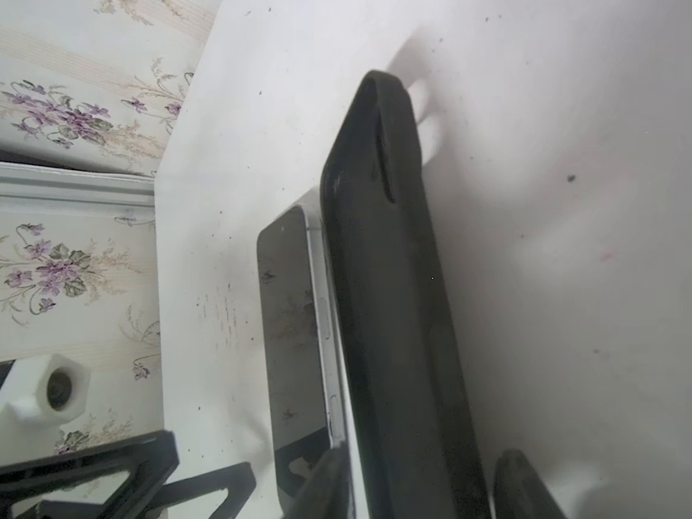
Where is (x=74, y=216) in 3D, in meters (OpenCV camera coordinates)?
(-0.369, -0.059, 0.635)

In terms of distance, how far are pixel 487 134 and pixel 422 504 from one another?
109 millimetres

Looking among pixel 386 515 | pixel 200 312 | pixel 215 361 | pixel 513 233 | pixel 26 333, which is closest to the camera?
pixel 513 233

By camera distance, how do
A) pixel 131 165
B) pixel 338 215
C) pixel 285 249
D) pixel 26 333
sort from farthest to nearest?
pixel 131 165, pixel 26 333, pixel 285 249, pixel 338 215

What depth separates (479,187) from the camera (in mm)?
121

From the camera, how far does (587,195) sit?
91 mm

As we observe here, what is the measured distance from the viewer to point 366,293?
156 millimetres

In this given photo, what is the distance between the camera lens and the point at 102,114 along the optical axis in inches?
21.37

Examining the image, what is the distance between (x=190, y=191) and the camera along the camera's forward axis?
0.45m

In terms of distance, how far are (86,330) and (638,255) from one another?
0.66 metres

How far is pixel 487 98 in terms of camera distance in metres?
0.12

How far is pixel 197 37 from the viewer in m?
0.43

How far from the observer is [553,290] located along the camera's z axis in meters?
0.10

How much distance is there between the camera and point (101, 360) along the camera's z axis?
603 mm

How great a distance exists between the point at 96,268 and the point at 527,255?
653 mm

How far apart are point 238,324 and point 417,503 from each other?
0.712 ft

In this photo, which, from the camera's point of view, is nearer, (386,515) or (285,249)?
(386,515)

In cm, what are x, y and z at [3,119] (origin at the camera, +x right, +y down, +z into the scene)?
(-40.1, -16.0, 55.7)

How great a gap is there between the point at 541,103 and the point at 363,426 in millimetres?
123

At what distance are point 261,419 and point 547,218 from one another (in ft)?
0.77

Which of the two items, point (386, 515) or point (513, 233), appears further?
point (386, 515)

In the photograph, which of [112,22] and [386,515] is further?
[112,22]

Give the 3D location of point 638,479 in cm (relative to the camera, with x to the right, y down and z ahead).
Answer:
(6.6, 4.7, 8.2)
